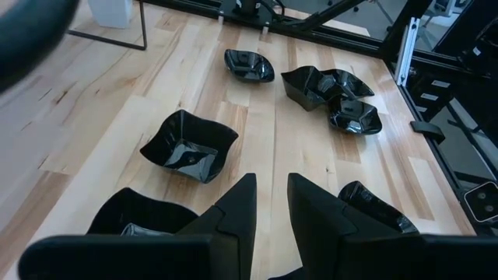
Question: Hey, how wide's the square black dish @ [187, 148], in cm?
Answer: 8.5 centimetres

